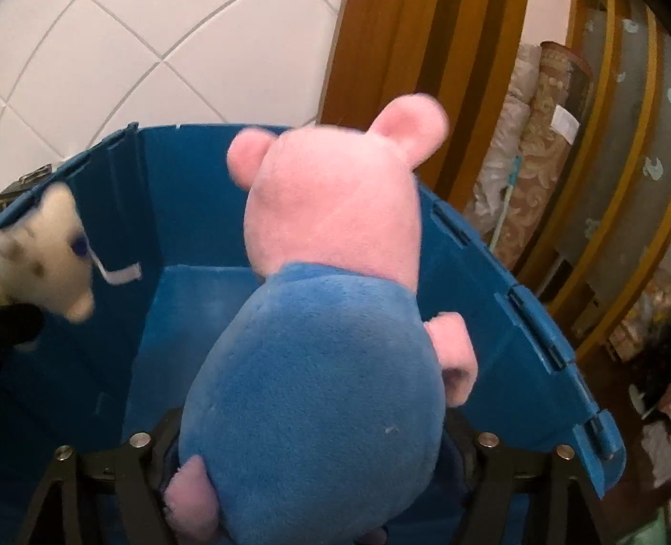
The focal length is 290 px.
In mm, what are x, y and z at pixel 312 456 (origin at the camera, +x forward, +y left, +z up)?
(64, 5, -46)

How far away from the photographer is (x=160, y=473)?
57mm

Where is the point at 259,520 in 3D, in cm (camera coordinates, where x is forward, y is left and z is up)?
(5.7, 2.0, -6.8)

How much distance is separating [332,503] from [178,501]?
4.3 centimetres

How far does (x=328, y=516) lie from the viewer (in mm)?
61

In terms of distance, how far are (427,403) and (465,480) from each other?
27mm

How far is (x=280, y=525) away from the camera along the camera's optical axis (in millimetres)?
57

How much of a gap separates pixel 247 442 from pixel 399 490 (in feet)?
0.161

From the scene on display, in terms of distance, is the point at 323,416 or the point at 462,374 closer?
the point at 323,416

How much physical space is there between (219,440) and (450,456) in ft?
0.228

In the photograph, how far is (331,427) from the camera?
0.066 meters

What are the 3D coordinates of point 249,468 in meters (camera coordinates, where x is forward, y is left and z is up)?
(0.063, 0.022, -0.052)

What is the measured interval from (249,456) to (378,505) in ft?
0.139

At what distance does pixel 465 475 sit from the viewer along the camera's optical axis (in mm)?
64

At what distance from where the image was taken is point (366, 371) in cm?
7.1

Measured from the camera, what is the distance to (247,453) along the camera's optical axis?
0.064 m

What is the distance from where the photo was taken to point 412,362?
0.076 metres

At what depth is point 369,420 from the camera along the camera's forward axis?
68mm

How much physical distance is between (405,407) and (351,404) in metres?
0.016

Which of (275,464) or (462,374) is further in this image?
(462,374)

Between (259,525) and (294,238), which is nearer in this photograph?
(259,525)
